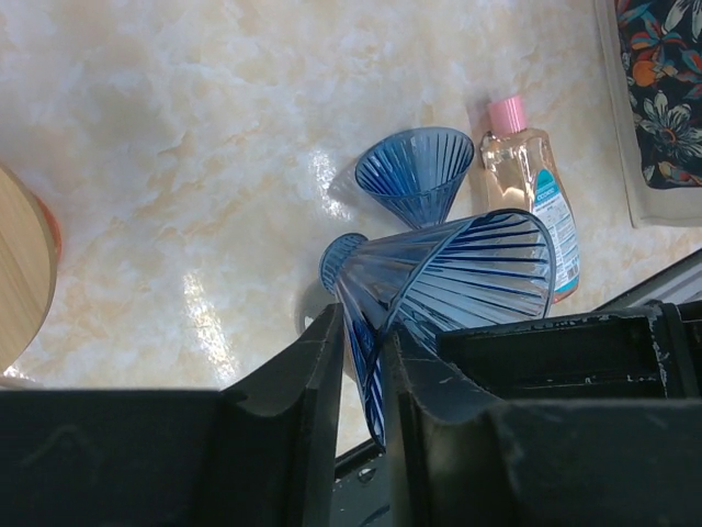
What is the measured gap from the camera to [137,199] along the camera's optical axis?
0.31 metres

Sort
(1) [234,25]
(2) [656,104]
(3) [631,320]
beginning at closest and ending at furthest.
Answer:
(3) [631,320] < (1) [234,25] < (2) [656,104]

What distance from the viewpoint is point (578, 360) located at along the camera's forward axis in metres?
0.16

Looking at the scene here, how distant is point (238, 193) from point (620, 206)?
1.475 feet

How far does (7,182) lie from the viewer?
0.534 ft

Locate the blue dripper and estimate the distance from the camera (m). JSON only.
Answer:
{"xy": [461, 268], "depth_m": 0.185}

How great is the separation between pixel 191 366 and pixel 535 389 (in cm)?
26.8

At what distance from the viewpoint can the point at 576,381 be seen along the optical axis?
159 mm

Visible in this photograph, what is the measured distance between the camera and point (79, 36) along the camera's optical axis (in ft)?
0.91

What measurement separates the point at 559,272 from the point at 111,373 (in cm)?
40.1

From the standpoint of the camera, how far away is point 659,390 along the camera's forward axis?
14.3 cm

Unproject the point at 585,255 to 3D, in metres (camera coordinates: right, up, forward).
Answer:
(0.269, 0.011, 0.502)

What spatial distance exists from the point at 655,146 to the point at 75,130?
0.54 meters

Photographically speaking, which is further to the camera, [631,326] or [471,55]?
[471,55]

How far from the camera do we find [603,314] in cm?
15.6

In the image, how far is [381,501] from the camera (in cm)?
43.3

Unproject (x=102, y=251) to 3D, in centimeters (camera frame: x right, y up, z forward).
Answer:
(-18.1, 0.9, 30.3)

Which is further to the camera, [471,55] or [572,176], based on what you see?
[572,176]
